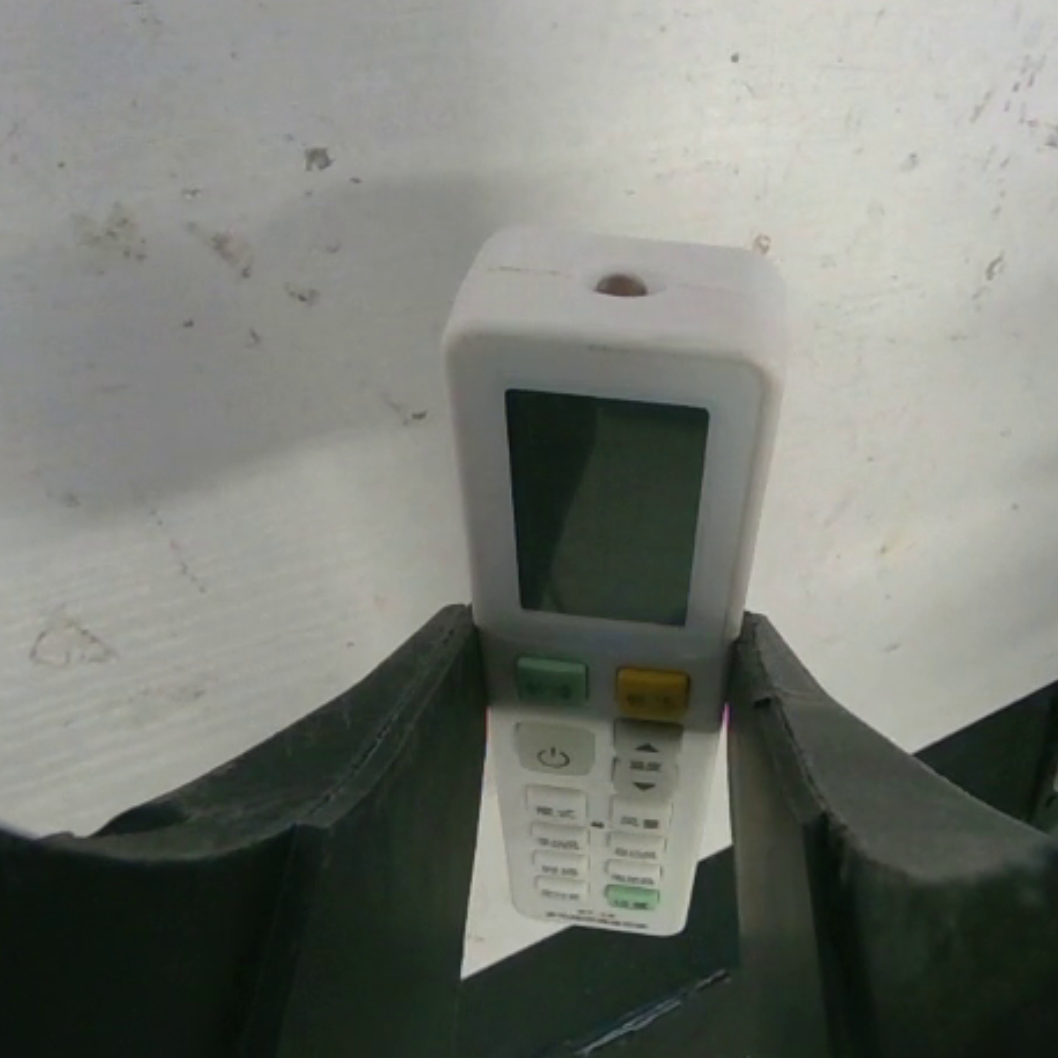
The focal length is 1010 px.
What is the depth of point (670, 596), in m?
0.123
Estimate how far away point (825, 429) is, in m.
0.252
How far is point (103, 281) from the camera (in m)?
0.152
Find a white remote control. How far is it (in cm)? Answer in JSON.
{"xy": [607, 480], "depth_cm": 11.0}
